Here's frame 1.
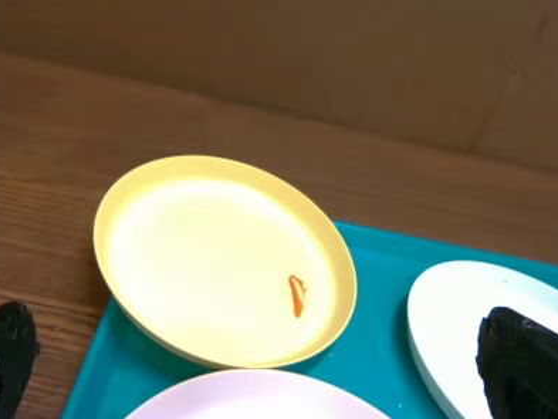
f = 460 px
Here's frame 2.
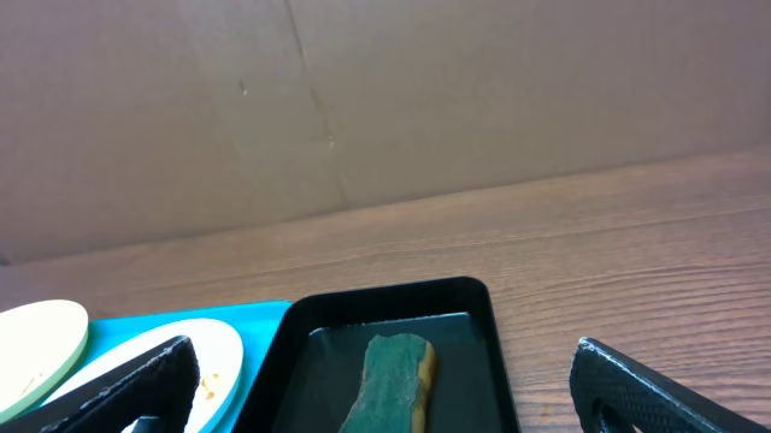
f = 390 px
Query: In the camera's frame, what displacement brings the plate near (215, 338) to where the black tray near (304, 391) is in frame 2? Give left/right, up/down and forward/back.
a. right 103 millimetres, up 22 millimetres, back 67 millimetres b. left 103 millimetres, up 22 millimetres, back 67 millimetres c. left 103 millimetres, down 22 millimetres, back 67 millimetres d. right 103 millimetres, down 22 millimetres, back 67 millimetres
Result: d
